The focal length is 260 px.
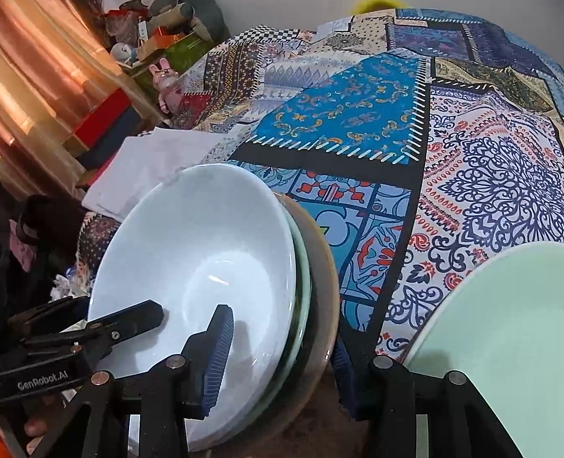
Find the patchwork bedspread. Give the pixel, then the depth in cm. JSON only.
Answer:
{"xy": [490, 175], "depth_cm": 14.1}

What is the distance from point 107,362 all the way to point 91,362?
0.028 metres

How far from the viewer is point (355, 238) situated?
0.162 m

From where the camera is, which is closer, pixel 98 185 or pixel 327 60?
pixel 327 60

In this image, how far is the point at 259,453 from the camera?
3.74 inches

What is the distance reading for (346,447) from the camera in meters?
0.086

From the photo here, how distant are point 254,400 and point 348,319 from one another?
0.078m

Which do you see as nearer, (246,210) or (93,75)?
(246,210)

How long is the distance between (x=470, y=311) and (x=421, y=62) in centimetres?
35.5

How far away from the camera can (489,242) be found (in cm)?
11.4

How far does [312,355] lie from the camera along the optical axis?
84 mm

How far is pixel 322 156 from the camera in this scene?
0.718ft

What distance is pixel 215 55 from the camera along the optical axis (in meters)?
0.692

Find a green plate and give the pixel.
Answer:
[533, 350]

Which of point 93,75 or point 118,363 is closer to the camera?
point 118,363

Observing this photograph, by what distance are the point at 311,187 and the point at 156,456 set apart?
0.192 m

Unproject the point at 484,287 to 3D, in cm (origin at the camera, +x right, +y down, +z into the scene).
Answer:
(9.0, 2.3, 8.6)

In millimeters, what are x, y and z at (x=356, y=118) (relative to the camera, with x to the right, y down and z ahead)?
(76, -114, 240)

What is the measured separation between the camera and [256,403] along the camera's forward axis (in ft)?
0.235
